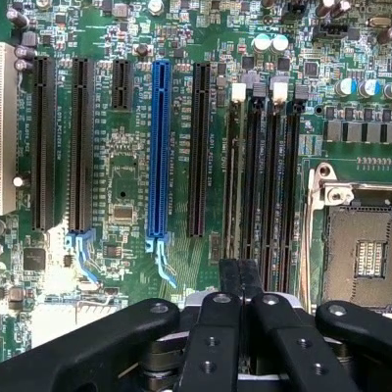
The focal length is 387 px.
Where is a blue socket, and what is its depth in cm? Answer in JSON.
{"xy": [158, 147], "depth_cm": 19.7}
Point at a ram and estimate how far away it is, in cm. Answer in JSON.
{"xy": [237, 166], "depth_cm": 20.2}
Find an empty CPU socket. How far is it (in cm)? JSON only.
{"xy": [373, 255], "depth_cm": 20.8}
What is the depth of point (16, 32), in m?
0.197
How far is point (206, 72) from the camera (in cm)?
19.3
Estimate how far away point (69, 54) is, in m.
0.199
